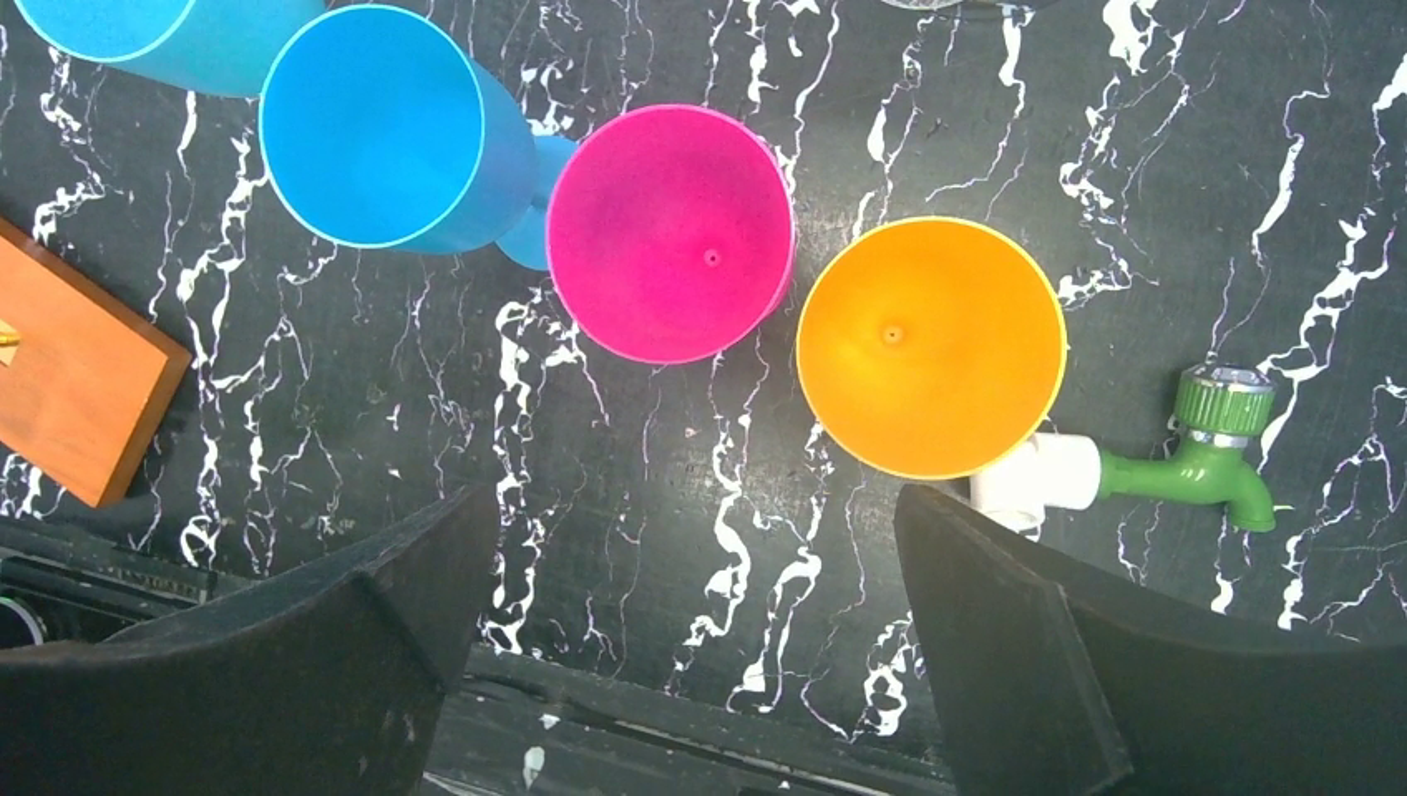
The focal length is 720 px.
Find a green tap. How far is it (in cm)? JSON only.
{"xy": [1208, 476], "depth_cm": 34.9}
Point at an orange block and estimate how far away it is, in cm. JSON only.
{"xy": [90, 372], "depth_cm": 44.2}
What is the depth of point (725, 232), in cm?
33.1
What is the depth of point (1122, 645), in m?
0.069
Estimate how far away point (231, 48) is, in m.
0.273
